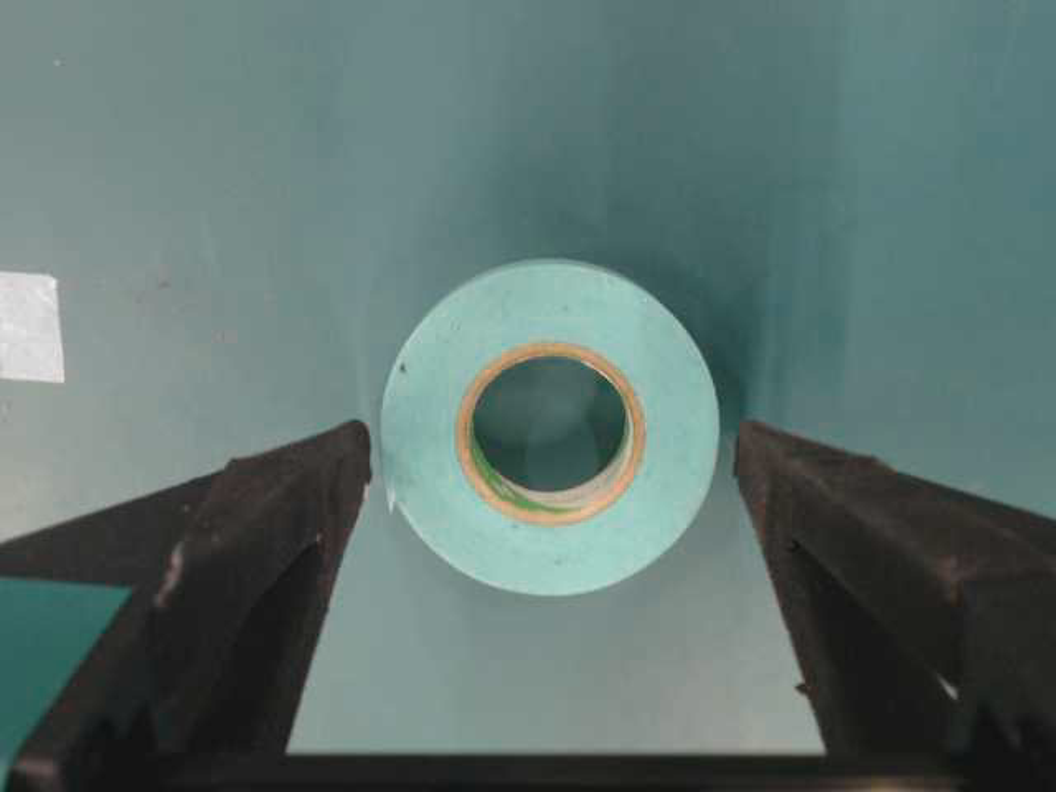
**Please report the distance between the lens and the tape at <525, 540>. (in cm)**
17.2

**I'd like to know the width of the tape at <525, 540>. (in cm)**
5.3

